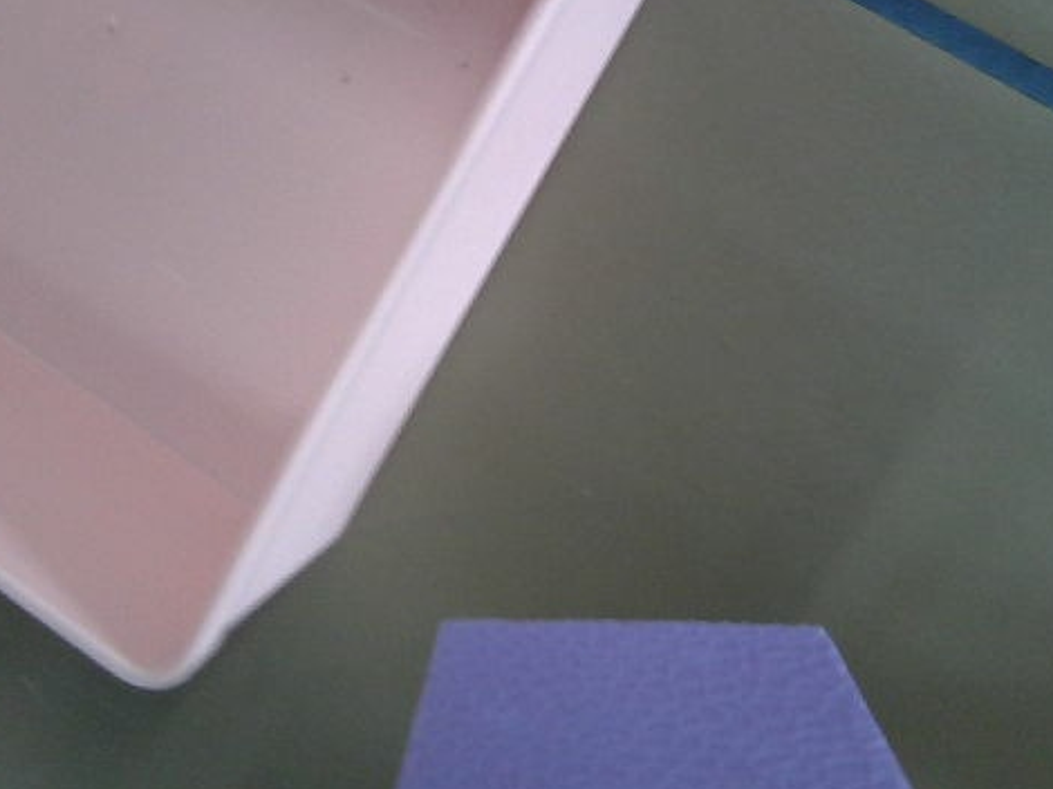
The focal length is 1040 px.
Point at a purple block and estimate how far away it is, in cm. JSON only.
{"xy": [576, 749], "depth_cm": 9.1}
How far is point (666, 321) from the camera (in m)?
0.318
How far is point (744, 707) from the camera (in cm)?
9.4
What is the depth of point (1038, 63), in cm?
29.9
